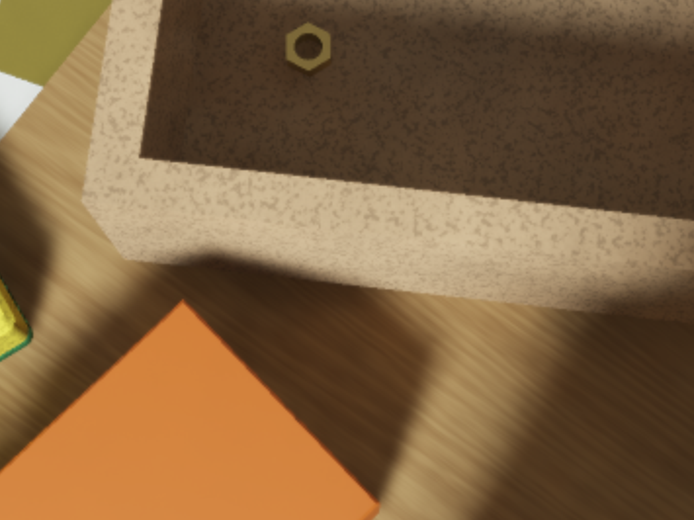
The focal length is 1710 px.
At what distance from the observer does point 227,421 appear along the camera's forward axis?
43.6cm

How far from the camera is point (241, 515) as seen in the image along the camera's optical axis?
0.431m

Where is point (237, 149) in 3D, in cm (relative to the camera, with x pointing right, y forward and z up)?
(-3.2, 50.1, 3.2)

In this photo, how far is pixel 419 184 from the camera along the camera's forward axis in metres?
0.498

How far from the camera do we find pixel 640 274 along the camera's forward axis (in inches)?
17.01

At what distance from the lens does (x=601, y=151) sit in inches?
19.66

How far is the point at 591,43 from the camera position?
1.659 feet

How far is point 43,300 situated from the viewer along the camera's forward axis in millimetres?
496

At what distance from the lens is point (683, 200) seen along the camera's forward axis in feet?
1.628

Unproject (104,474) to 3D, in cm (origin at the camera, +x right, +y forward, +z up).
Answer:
(-6.1, 43.4, -5.4)
